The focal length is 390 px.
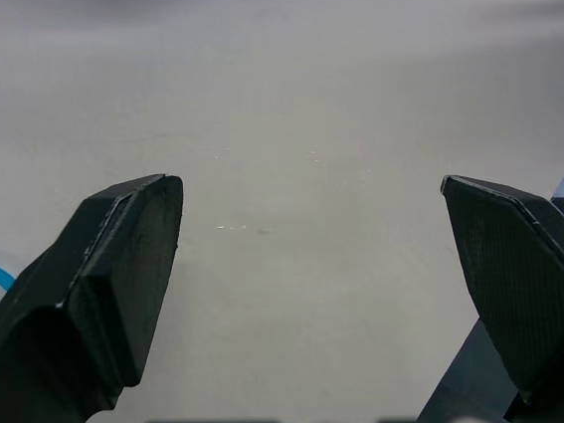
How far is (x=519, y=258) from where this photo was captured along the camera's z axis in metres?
0.067

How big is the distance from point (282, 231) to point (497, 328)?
0.304ft

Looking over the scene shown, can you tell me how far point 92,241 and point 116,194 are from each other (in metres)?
0.013

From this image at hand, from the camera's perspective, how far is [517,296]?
6.8 centimetres

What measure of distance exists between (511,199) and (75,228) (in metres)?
0.077

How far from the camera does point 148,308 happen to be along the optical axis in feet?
0.242

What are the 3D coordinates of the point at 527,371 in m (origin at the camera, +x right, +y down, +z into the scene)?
(0.042, 0.027, 0.065)

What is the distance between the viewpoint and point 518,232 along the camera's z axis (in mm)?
68

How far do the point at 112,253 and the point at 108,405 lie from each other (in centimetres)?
2.7

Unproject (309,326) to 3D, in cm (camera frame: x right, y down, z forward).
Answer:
(1.0, 4.1, 14.1)

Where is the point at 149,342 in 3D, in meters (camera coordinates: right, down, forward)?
(-0.025, 0.025, 0.075)

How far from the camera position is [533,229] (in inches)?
2.56

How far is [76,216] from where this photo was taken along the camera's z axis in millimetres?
66

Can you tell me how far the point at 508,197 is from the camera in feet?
0.240

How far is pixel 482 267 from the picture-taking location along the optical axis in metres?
0.078

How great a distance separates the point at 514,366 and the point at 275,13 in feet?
0.670

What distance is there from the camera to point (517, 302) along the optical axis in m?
0.068
